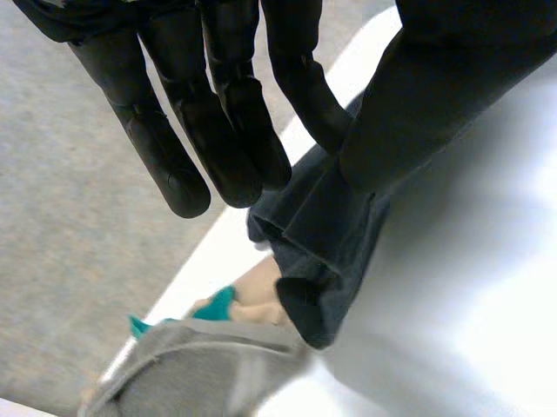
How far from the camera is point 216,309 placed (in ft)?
1.525

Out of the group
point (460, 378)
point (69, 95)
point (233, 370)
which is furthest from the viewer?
point (69, 95)

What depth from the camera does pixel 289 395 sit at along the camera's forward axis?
32.8 cm

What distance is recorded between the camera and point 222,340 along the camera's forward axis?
0.384 m

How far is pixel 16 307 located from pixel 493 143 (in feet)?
2.658

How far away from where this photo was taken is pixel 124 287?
719 mm

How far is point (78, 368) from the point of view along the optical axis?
694 mm

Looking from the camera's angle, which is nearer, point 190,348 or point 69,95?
point 190,348

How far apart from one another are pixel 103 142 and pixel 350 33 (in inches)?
27.62

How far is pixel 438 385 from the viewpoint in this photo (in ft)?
0.834

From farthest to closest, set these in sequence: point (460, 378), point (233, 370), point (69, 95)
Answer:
point (69, 95), point (233, 370), point (460, 378)

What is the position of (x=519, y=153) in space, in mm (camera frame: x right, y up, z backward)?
(247, 60, -348)

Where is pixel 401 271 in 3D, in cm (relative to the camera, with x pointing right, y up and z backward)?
(11.8, -5.8, -32.9)

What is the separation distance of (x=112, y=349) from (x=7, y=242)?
0.297m

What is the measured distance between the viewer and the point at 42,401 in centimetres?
67.0

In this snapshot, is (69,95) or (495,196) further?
(69,95)

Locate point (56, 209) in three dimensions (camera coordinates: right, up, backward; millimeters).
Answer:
(-423, 3, -642)

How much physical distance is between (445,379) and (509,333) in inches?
2.31

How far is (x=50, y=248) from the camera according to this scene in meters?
0.643

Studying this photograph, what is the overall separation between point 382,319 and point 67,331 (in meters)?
0.647

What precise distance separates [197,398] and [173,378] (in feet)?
0.143

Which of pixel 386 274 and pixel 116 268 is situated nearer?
pixel 386 274

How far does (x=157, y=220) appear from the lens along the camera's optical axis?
73.4cm
